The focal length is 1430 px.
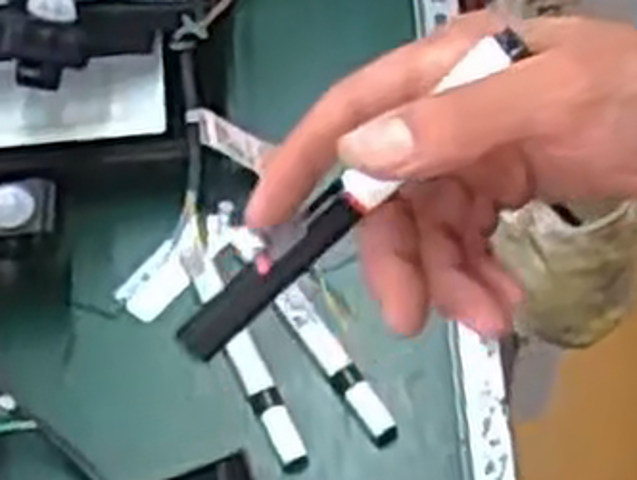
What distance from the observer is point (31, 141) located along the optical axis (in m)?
0.820

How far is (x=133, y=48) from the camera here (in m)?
0.807

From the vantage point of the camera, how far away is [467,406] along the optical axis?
757 millimetres

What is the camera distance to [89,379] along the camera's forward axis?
77.9cm

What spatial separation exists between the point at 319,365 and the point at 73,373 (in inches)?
5.19

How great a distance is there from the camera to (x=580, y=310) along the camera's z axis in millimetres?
745

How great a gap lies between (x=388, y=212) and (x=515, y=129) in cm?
5.4

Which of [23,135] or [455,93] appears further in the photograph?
[23,135]

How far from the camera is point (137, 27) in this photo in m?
0.798

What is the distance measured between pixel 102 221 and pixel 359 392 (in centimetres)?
18.0

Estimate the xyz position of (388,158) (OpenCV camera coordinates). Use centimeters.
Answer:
(2.0, -2.3, 41.2)

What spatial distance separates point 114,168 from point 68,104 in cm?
4.5

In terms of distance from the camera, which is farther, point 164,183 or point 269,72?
point 269,72

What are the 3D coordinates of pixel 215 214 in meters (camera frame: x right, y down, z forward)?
(-0.058, -0.015, 0.831)

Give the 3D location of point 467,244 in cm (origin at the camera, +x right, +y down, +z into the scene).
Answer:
(4.8, 0.2, 46.5)

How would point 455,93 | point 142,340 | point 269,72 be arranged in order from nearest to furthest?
point 455,93 < point 142,340 < point 269,72

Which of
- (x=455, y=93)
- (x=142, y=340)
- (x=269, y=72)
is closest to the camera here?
(x=455, y=93)

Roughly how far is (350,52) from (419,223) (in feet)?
1.653

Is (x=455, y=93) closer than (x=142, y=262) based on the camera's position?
Yes

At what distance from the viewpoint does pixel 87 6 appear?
30.80 inches

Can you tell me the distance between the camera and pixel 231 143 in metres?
0.817

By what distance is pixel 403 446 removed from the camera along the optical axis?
75.3cm

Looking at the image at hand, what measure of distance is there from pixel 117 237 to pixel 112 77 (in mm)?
90
